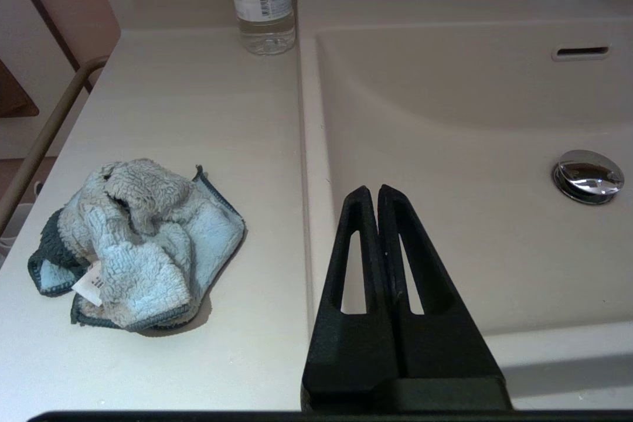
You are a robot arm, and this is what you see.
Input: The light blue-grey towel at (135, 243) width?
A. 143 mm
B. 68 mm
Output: A.
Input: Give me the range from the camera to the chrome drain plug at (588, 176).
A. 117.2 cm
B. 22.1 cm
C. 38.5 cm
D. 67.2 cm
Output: C.
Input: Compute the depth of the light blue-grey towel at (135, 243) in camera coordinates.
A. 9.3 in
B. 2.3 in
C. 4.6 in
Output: A.
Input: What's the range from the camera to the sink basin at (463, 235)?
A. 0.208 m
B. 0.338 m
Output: B.
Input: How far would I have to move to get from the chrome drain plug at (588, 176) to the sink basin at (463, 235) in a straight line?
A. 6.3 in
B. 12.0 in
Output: A.
